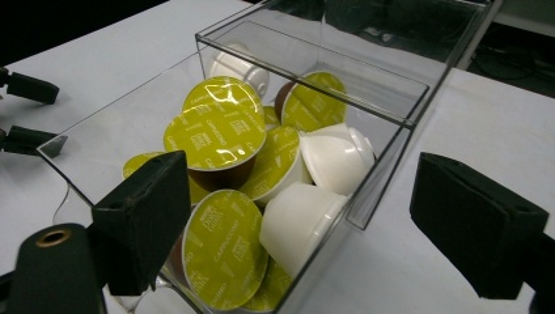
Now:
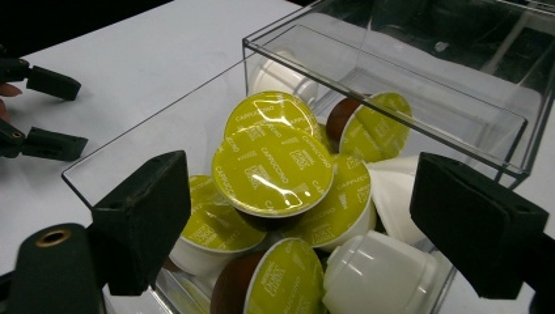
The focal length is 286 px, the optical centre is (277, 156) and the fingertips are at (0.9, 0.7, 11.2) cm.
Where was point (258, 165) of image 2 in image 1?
[202, 133]
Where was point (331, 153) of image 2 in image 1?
[270, 124]
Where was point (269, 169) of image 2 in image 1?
[211, 136]
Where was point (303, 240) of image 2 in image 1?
[243, 193]
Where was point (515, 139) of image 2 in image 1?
[417, 101]
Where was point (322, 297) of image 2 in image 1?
[259, 238]
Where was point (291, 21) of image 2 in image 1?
[241, 18]
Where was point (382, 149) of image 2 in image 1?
[322, 123]
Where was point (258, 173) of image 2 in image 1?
[202, 139]
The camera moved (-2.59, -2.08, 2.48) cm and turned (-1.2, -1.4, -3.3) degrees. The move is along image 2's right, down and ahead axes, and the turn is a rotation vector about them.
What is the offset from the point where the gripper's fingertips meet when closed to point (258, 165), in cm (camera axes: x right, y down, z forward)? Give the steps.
In image 1: (202, 133)
Lens distortion: small
With the camera's turn undone = (202, 133) rotated by (1.2, 1.4, 3.3) degrees = (211, 123)
Disparity in x = 211 − 258 = -47 px
Pixels from centre = 211 − 277 = -66 px
Depth = (focal length × move right − pixels from centre × move ahead) / disparity = (286 × (-2.59) − (-66) × 2.48) / (-47) = (-740.74 − (-163.68)) / (-47) = -577.06 / (-47) = 12.3 cm
Right of the camera = (x − centre x) × depth / focal length = (258 − 277) × 12.3 / 286 = -0.8 cm
Down from the camera = (y − centre y) × depth / focal length = (165 − 156) × 12.3 / 286 = 0.4 cm
From the fingertips = (right, down, depth) − fingertips = (-0.8, 0.4, 12.3) − (0.9, 0.7, 11.2) = (-1.7, -0.3, 1.1) cm
Is that point where the fingertips would close? maybe
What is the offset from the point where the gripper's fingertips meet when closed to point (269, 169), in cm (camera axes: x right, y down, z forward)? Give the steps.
In image 1: (211, 136)
Lens distortion: small
With the camera's turn undone = (211, 136) rotated by (1.2, 1.4, 3.3) degrees = (220, 127)
Disparity in x = 220 − 269 = -49 px
Pixels from centre = 220 − 277 = -57 px
Depth = (focal length × move right − pixels from centre × move ahead) / disparity = (286 × (-2.59) − (-57) × 2.48) / (-49) = (-740.74 − (-141.36)) / (-49) = -599.38 / (-49) = 12.2 cm
Right of the camera = (x − centre x) × depth / focal length = (269 − 277) × 12.2 / 286 = -0.3 cm
Down from the camera = (y − centre y) × depth / focal length = (169 − 156) × 12.2 / 286 = 0.6 cm
From the fingertips = (right, down, depth) − fingertips = (-0.3, 0.6, 12.2) − (0.9, 0.7, 11.2) = (-1.2, -0.1, 1.0) cm
Is that point where the fingertips would close? maybe
